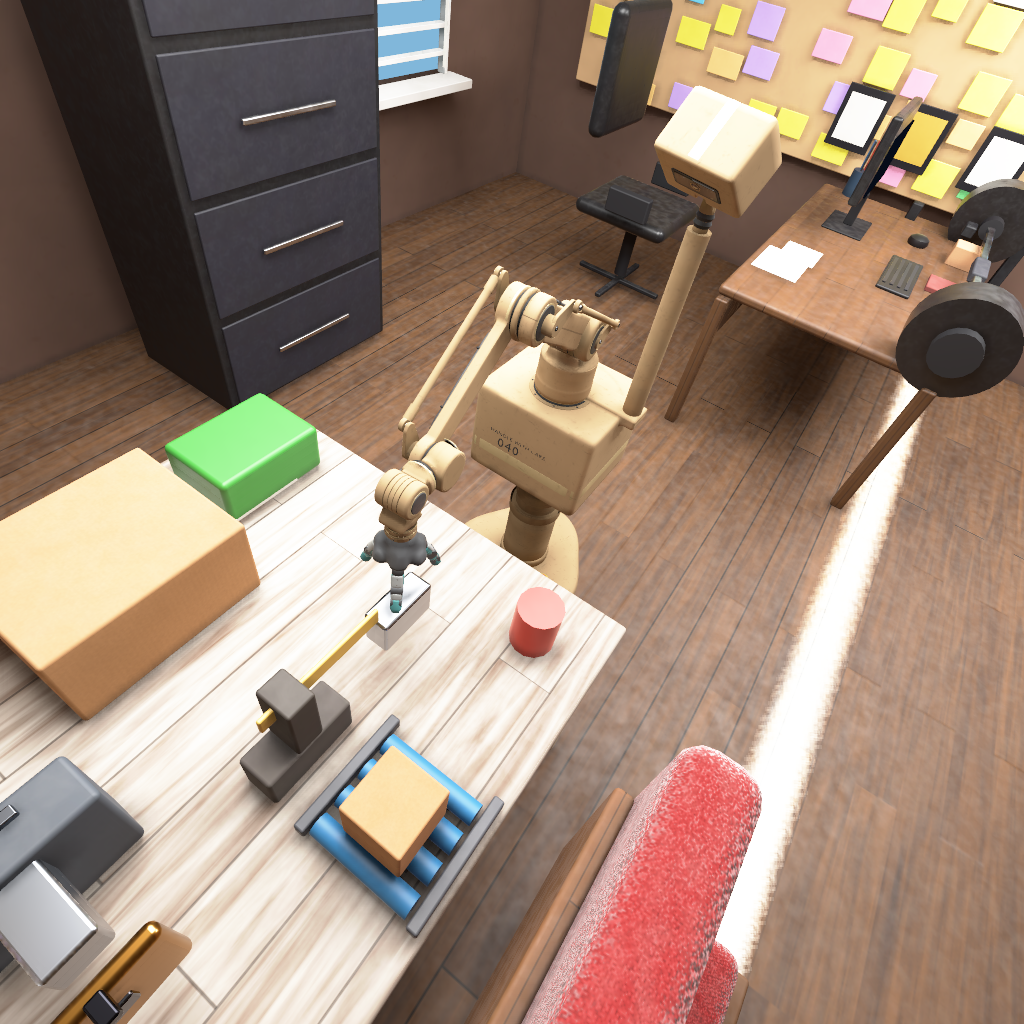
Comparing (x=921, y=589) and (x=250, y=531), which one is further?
(x=921, y=589)

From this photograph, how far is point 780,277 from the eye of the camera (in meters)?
2.832

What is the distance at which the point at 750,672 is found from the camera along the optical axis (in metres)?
2.296

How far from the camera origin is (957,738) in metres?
2.240

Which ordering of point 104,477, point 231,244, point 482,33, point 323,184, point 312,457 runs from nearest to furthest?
point 104,477 → point 312,457 → point 231,244 → point 323,184 → point 482,33

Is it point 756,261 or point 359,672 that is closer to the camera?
point 359,672

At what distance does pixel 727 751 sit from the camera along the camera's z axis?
6.818 ft

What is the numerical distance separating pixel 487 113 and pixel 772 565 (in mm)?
3925

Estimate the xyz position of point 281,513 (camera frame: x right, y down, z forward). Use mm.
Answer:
(-596, 4, 1567)

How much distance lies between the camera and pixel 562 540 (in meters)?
2.247

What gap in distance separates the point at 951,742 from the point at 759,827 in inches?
35.11

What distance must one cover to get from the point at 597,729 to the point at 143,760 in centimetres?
137.5

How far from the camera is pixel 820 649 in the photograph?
94.95 inches

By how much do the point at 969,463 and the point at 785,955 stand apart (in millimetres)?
2878

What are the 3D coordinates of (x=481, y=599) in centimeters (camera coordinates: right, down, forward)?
(-7.5, 21.4, 148.4)

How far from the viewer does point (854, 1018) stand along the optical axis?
163.7 cm

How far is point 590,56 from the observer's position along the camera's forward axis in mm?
4286

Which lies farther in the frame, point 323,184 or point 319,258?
point 319,258

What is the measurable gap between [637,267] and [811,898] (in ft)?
12.364

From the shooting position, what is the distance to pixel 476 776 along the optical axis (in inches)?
47.67

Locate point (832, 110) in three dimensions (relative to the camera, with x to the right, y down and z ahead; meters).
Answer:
(1.948, -2.440, 3.686)

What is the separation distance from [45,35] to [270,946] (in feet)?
8.916

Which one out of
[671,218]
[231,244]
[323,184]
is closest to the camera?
[231,244]
